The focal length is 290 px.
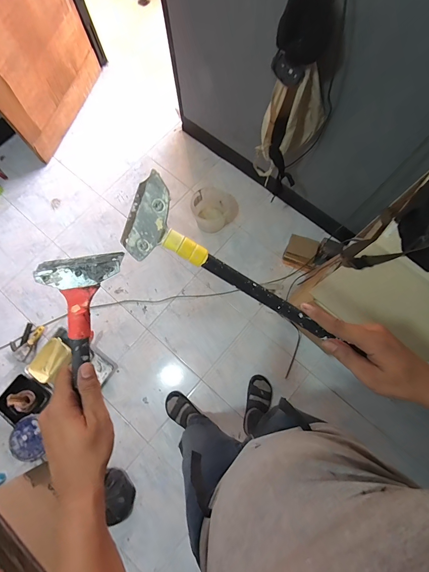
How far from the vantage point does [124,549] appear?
4.549 ft

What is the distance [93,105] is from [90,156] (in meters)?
0.447

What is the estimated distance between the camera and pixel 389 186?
124.1 centimetres

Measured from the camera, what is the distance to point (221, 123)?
67.63 inches

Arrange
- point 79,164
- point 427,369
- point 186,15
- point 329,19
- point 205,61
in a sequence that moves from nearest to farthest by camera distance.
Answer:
point 427,369 → point 329,19 → point 186,15 → point 205,61 → point 79,164

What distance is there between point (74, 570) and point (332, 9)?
118.8 centimetres

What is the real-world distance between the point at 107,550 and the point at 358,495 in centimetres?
27.0

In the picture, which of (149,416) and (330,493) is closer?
(330,493)

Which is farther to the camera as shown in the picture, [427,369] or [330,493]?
[427,369]

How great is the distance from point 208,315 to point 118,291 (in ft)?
1.808

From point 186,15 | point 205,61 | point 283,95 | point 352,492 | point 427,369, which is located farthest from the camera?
point 205,61

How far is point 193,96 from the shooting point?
1704mm

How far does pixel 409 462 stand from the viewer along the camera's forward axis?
146.2cm

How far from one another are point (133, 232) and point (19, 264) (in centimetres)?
192.9

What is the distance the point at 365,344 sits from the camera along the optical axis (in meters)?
0.353

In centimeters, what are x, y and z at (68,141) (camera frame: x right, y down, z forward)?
(-104.2, -103.1, 208.1)

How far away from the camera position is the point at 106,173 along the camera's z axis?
2.042m

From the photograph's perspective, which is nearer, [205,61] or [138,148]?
[205,61]

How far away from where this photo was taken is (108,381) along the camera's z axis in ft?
5.295

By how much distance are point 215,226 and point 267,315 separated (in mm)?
628

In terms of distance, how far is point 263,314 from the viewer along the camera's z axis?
165.6cm

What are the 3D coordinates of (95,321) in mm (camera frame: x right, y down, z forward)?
(-676, 201, 1658)

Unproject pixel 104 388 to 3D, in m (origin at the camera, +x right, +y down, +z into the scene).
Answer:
(-0.607, 0.566, 1.614)
